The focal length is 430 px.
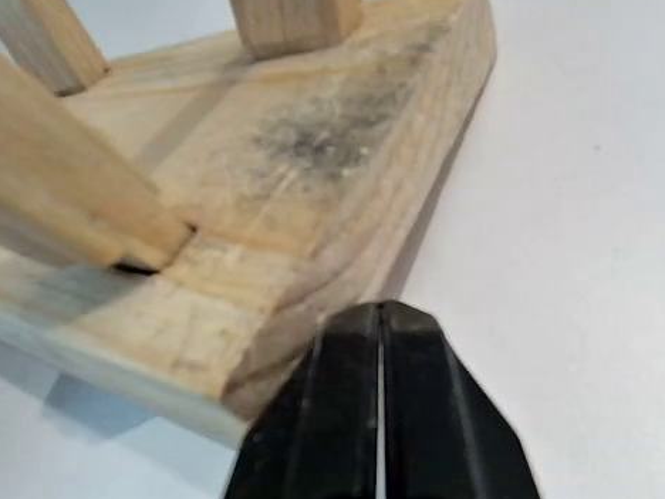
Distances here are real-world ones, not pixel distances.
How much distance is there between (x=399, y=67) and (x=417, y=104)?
0.016 meters

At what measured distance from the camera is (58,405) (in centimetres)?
15.7

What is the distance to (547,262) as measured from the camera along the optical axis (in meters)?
0.117

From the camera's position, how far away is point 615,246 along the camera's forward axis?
0.112 meters

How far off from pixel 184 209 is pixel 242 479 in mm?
77

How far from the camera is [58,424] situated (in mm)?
152

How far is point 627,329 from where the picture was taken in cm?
9.9

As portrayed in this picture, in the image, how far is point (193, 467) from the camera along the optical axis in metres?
0.116

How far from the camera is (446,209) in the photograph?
0.139 m

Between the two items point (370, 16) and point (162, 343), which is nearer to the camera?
point (162, 343)

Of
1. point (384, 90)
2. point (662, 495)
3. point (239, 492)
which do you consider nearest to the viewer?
point (239, 492)

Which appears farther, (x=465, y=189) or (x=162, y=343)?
(x=465, y=189)

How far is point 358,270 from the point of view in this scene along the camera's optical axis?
0.102 metres

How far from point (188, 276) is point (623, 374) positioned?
0.103 m

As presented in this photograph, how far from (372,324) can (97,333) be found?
0.200ft

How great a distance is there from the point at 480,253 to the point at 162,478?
0.112 meters

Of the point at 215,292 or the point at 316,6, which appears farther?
the point at 316,6

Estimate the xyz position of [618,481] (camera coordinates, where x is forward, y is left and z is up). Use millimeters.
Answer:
(83, -61, -49)

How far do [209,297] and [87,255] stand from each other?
2.4cm

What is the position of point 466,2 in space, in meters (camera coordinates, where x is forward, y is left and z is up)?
(0.147, -0.044, 0.079)

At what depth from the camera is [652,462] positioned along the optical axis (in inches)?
3.23

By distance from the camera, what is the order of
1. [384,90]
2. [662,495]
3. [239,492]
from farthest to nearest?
[384,90] → [662,495] → [239,492]

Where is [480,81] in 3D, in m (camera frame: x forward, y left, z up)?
(0.160, -0.054, 0.060)
